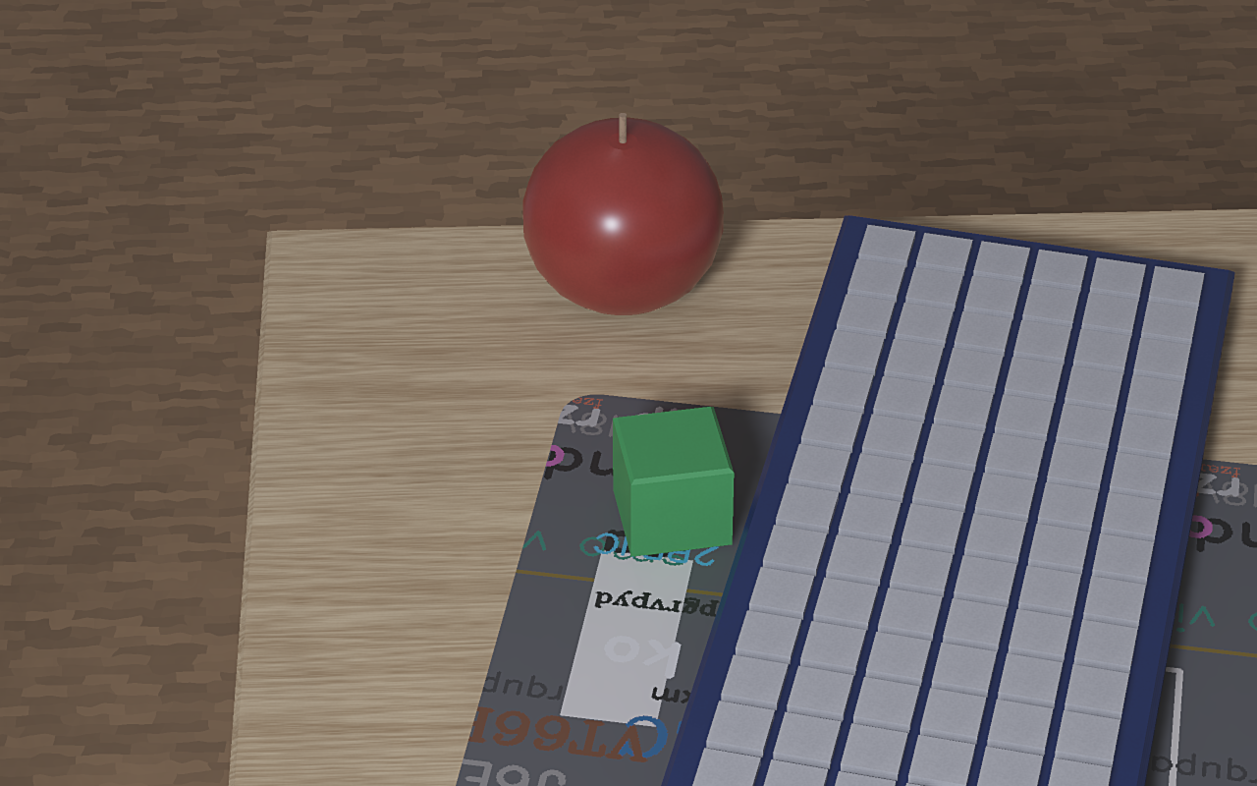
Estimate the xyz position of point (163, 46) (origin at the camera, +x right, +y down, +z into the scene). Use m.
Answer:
(-0.363, -0.270, 2.740)

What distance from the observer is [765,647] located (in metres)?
1.007

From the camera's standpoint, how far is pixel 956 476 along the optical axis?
1.064 m

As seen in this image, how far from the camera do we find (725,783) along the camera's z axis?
96.6 centimetres

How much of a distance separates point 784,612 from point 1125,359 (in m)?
0.160

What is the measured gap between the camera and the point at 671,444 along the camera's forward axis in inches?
41.48

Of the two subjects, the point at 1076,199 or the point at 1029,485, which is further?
the point at 1076,199

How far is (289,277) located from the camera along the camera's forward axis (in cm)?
116.7

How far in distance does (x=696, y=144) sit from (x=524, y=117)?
0.442 ft

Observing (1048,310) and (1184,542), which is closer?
(1184,542)

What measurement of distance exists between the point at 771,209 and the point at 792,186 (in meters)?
0.034

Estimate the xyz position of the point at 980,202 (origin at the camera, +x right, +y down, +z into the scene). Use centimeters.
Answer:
(25.9, -14.0, 258.5)

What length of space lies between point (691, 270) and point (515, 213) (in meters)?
1.454

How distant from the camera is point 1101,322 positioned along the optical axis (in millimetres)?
1121

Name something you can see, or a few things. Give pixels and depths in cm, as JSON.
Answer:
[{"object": "cube", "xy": [673, 481], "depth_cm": 104.3}]

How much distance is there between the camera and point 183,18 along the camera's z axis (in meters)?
2.771

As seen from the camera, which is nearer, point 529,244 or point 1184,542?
point 1184,542

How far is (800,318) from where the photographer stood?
1151mm
